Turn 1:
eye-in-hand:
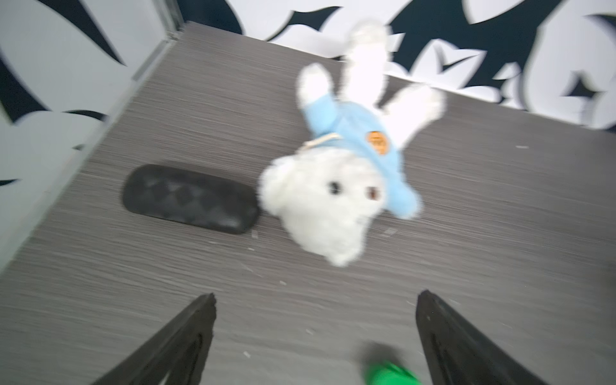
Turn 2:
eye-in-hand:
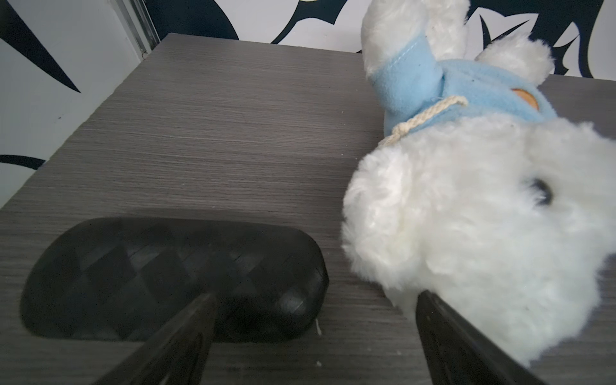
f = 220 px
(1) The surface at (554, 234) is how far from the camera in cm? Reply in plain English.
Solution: 7.9 cm or so.
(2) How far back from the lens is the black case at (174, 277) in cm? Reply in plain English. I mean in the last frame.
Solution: About 11.1 cm from the camera.
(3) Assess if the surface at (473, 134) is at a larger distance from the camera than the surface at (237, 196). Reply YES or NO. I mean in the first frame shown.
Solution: YES.
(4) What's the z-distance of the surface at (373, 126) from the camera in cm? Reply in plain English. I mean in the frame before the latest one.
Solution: About 27.9 cm from the camera.
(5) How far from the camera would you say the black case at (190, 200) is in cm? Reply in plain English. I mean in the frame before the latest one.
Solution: I'd say 25.1 cm.
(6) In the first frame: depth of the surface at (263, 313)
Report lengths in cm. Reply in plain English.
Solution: Approximately 24.7 cm.
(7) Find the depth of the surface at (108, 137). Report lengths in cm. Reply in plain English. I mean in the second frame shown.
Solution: The surface at (108, 137) sits about 20.8 cm away.
